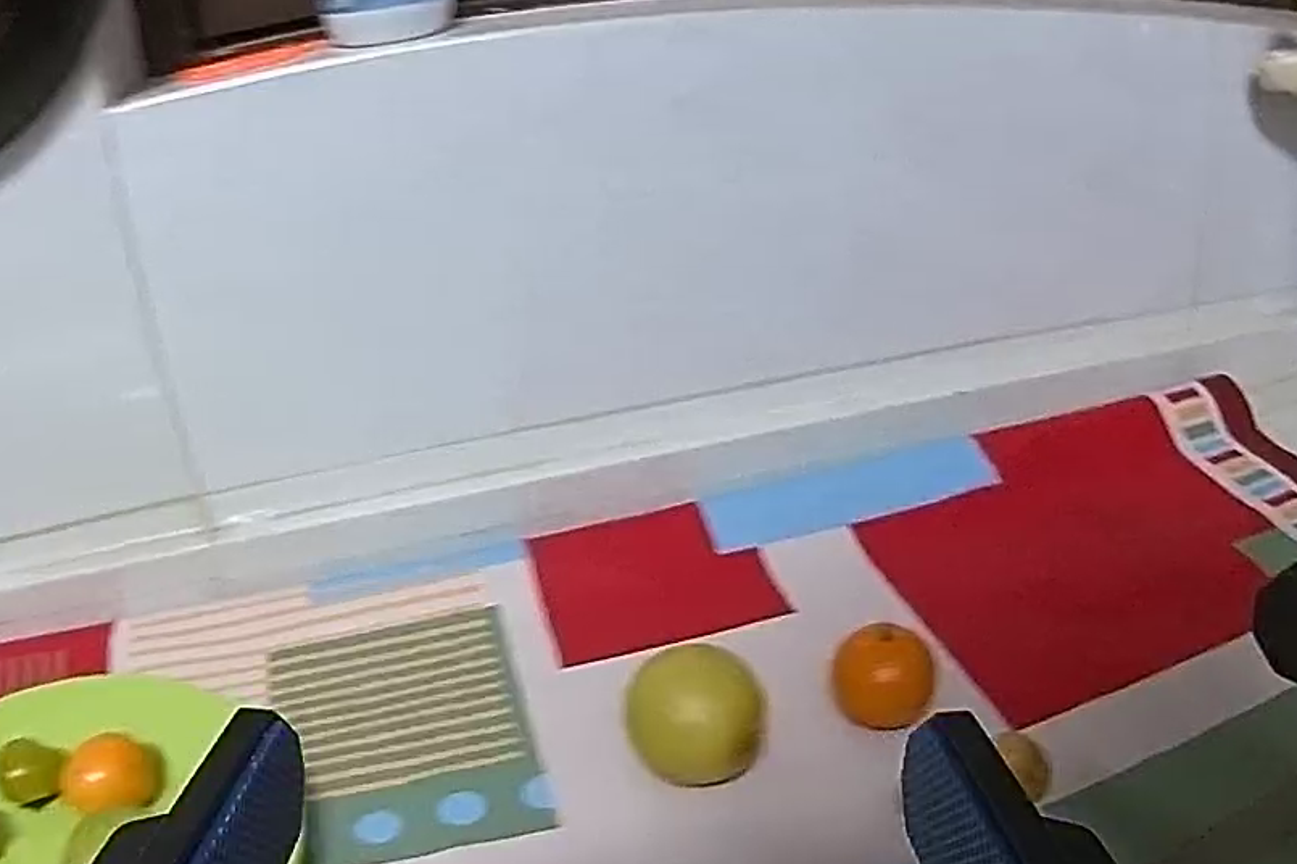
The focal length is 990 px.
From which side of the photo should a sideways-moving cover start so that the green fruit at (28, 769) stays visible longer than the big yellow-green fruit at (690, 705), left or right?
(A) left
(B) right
B

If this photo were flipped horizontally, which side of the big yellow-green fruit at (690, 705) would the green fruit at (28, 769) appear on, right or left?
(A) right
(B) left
A

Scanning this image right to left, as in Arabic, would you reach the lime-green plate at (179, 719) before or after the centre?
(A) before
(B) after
B

